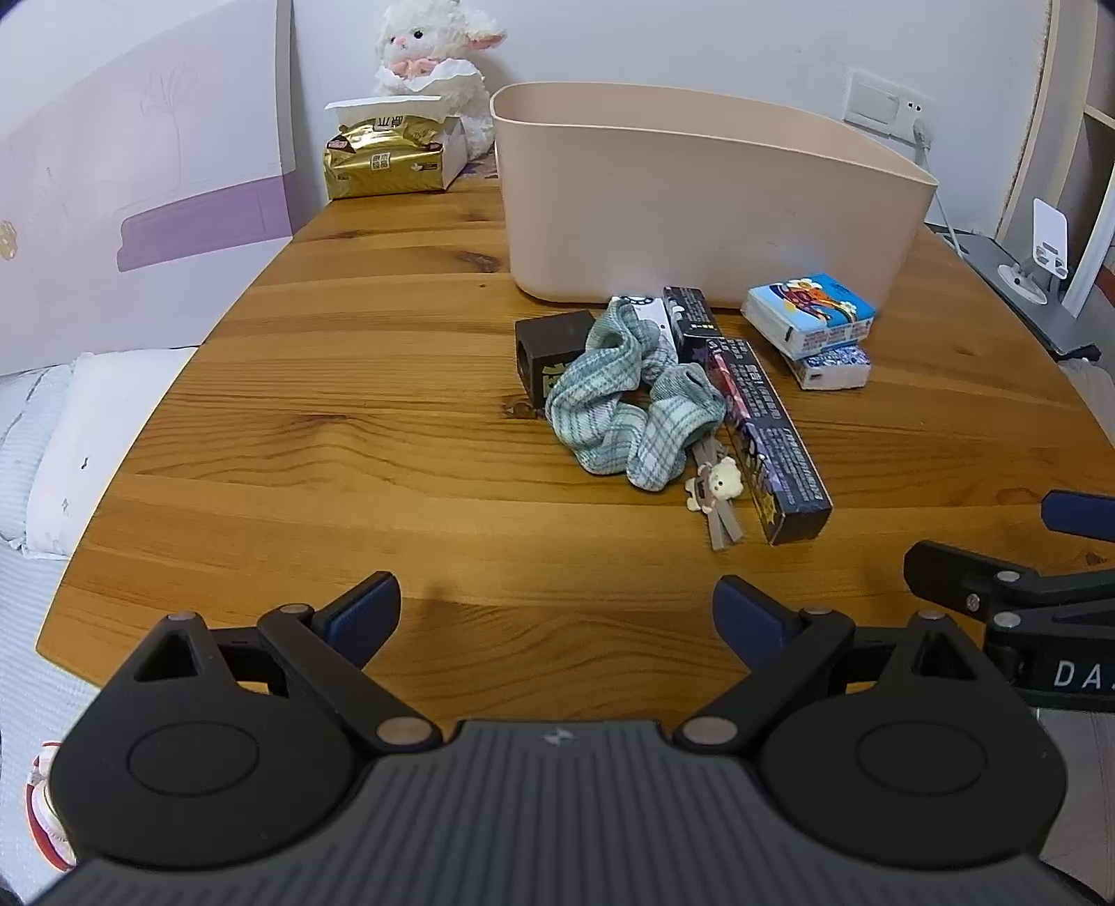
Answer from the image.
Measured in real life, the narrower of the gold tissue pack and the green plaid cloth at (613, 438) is the green plaid cloth.
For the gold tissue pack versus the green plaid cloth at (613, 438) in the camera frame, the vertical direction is up.
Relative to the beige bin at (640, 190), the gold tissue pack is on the left in the image.
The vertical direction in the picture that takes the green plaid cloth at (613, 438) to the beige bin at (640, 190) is up.
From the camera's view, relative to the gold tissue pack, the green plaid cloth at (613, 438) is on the right.
